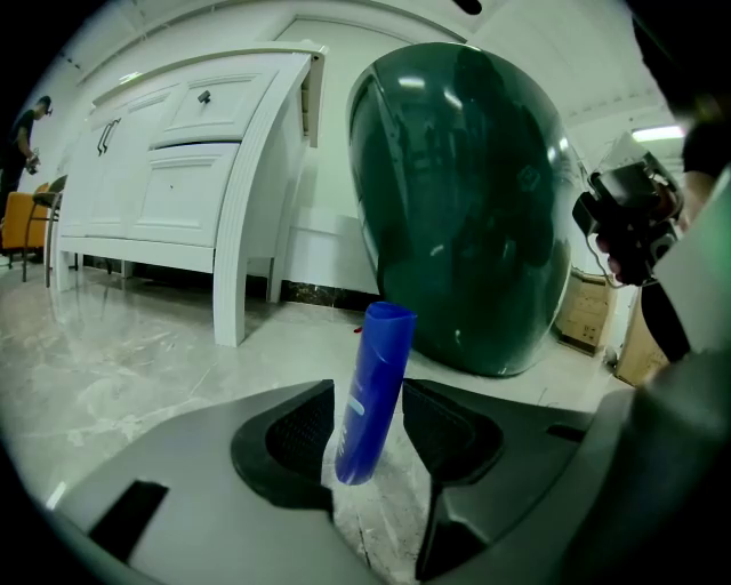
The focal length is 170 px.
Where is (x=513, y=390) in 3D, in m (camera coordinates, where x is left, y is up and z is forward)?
(-0.359, -0.238, 0.317)

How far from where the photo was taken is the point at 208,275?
0.677m

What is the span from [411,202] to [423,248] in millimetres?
94

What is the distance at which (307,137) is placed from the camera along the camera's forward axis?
588mm

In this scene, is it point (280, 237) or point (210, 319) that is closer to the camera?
point (210, 319)

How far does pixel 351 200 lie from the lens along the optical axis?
0.896 meters

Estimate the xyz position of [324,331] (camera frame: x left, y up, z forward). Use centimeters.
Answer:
(13.4, -11.9, 52.3)

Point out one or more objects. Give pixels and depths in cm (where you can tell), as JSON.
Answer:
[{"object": "tilted blue bottle", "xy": [374, 384], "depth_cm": 8.5}, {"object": "glossy dark green freestanding bathtub", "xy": [457, 206]}, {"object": "white cabinet", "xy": [184, 150]}]

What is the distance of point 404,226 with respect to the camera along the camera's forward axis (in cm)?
34.2

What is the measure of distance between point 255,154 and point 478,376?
28.08 inches

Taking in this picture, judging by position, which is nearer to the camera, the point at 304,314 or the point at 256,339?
the point at 256,339

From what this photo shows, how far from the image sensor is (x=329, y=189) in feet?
2.808

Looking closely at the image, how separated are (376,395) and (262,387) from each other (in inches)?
10.16

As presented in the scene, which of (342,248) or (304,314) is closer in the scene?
(304,314)

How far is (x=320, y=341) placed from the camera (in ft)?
1.503

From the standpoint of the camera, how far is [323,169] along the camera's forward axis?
32.58 inches

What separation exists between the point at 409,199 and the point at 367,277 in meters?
0.537

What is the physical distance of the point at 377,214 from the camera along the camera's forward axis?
383 millimetres
